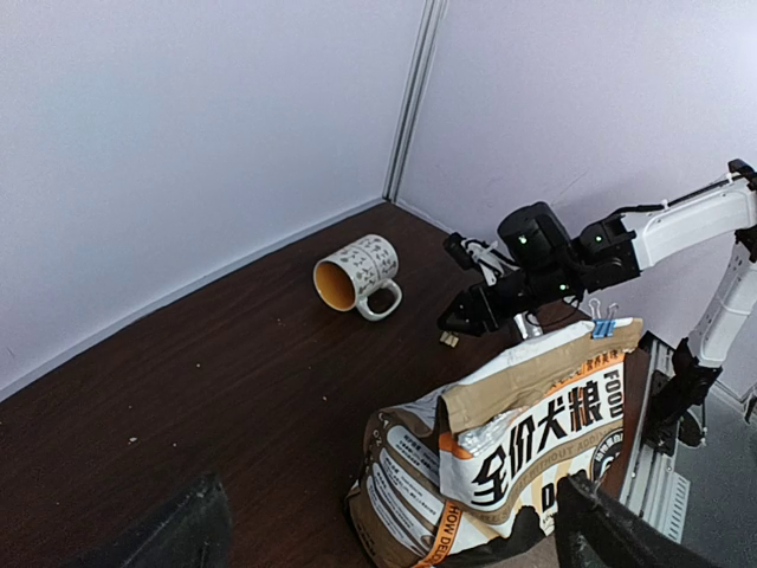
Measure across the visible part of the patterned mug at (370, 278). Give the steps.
Actual size ~ 13.0 cm
Endpoints: (325, 301), (397, 265)
Size in pixels = sqrt((397 - 325)**2 + (301 - 265)**2) = 80 px
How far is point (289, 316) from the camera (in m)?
0.597
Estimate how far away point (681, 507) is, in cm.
43.4
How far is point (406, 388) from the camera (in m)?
0.539
